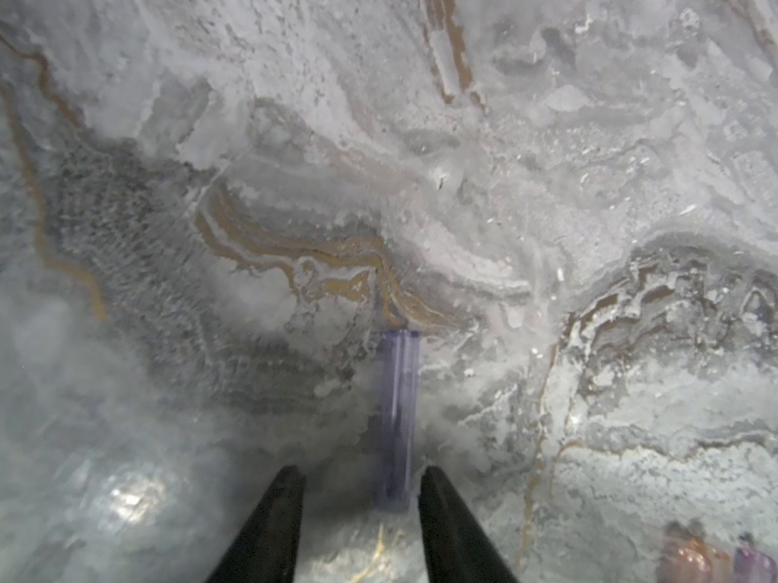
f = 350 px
1. Align with the purple cover located at [400, 344]: left or right?
Relative to the gripper, the purple cover located at [400, 344] is on the right.
2. Estimate the camera's range to the purple cover located at [400, 344]. I need it in cm.
The distance from the camera to the purple cover located at [400, 344] is 10 centimetres.
